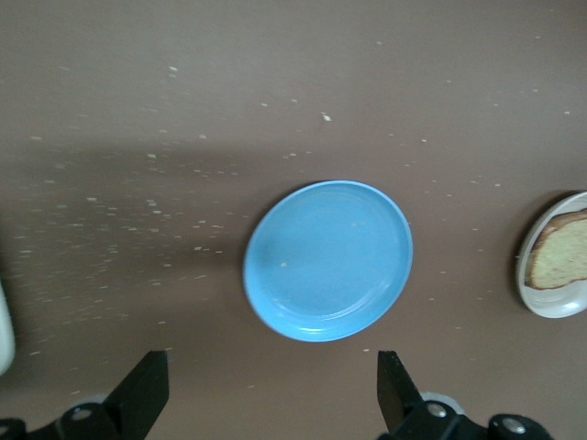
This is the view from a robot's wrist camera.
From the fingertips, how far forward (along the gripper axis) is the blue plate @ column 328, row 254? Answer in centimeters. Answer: roughly 25.6 centimeters
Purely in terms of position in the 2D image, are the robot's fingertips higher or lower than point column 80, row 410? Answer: higher
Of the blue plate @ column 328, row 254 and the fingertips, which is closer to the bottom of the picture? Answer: the fingertips
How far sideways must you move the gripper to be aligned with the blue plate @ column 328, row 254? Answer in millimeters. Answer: right by 47 millimeters
